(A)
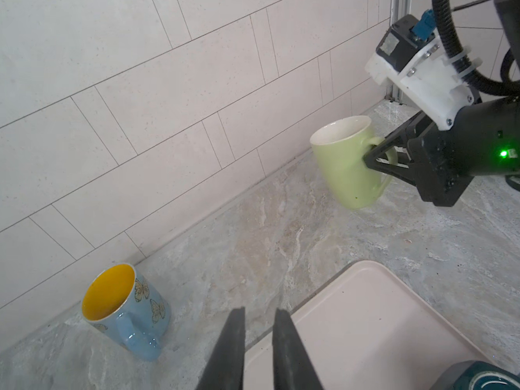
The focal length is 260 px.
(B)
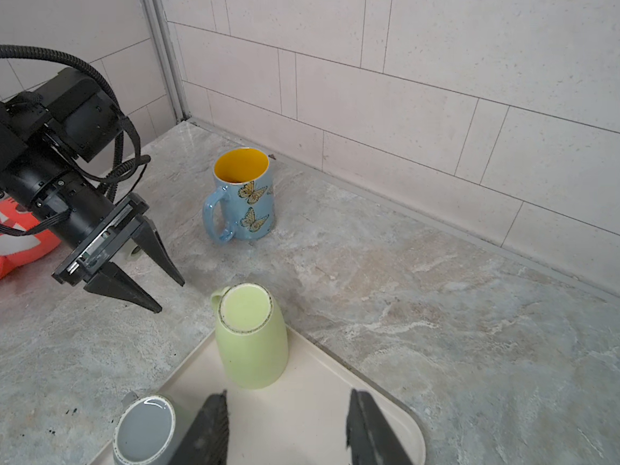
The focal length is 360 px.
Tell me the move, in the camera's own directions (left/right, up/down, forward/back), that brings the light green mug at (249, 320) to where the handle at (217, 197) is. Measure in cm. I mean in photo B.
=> left: 6.3 cm, up: 12.1 cm and forward: 15.2 cm
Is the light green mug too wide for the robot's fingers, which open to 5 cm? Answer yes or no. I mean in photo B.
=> yes
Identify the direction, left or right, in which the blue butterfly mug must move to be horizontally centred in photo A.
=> right
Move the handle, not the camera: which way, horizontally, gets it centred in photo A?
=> right
